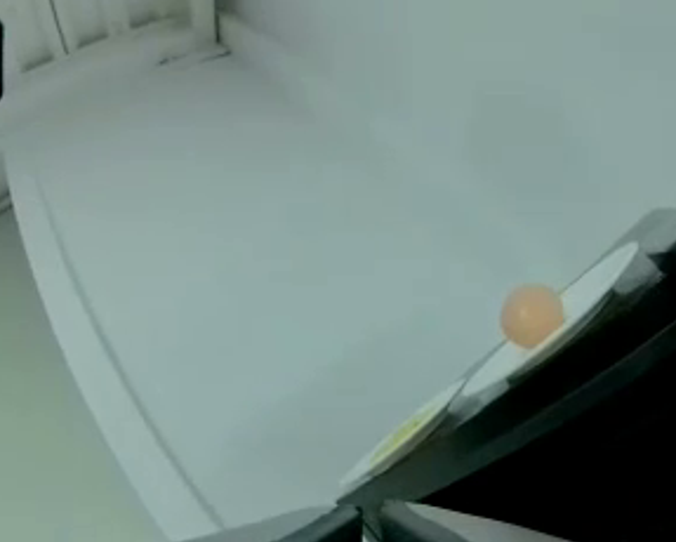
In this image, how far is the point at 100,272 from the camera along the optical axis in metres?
0.881

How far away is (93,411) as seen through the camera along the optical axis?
0.674 m

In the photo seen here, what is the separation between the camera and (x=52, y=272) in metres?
0.858

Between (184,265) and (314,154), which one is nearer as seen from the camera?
(184,265)

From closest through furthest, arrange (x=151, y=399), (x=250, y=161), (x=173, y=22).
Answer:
(x=151, y=399)
(x=250, y=161)
(x=173, y=22)

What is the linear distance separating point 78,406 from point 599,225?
1.359 metres

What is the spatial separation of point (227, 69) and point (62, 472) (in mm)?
1603

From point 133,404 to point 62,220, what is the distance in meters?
0.649

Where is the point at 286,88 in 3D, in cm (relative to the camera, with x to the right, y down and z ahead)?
(-21.2, -72.8, 138.2)

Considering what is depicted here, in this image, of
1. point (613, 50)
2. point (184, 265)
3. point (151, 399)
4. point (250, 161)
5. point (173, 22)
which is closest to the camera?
point (613, 50)

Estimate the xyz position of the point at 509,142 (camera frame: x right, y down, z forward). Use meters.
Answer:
(0.409, -0.325, 0.805)

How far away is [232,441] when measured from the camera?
0.684m

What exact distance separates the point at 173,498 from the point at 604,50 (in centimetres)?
122.3

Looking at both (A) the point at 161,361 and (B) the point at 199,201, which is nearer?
(A) the point at 161,361

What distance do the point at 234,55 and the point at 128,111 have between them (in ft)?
1.869

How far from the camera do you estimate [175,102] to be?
133.0 cm

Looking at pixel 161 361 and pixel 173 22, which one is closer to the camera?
pixel 161 361

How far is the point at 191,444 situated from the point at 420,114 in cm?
101.6

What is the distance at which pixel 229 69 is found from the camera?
1506mm

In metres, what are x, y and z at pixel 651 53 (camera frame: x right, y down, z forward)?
(0.548, -0.427, 0.472)

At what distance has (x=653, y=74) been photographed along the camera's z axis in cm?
48.6

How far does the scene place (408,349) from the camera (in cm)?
84.7

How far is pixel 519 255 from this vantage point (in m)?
0.913
